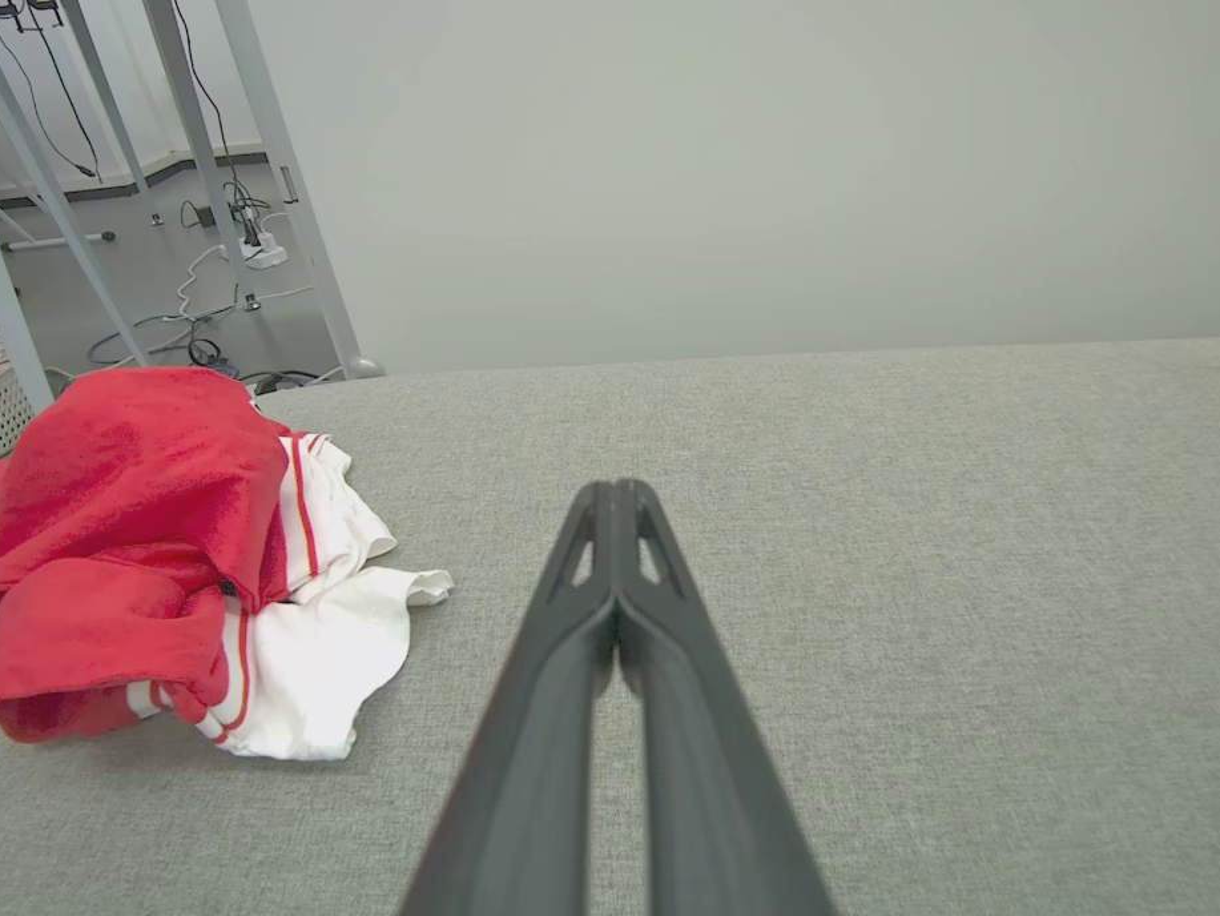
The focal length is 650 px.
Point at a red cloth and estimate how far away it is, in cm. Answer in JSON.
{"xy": [96, 534], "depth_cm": 23.7}
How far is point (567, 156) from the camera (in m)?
0.594
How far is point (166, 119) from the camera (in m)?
2.712
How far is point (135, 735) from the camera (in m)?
0.255
